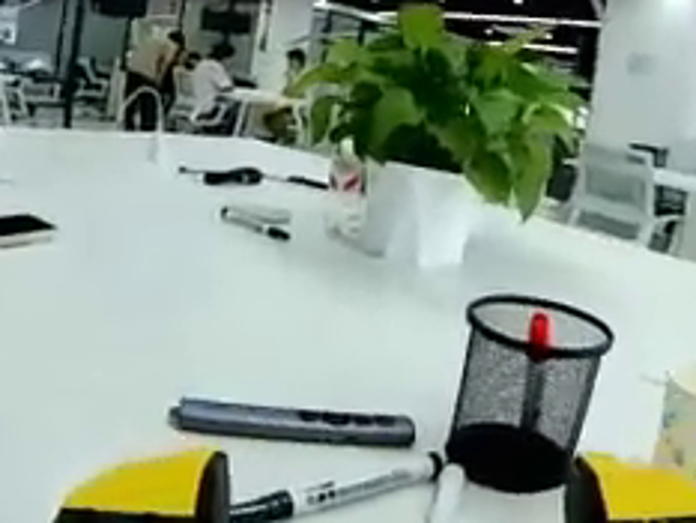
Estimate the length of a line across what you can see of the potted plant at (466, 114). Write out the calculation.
Actual size: about 27.0 cm
Opposite edges: (368, 168), (552, 69)
Apparent size = sqrt((552 - 368)^2 + (168 - 69)^2) = 209 px
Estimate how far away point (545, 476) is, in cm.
32.9
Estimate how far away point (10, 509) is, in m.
0.233
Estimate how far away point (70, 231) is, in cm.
70.0
